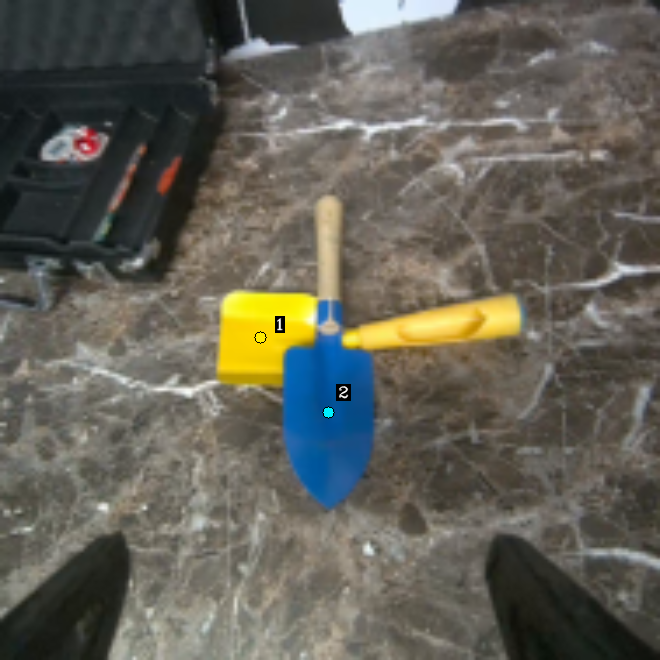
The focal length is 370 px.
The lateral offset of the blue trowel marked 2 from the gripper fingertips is 14 mm to the right.
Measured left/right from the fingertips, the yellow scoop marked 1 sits 33 mm to the left.
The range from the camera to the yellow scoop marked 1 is 266 mm.
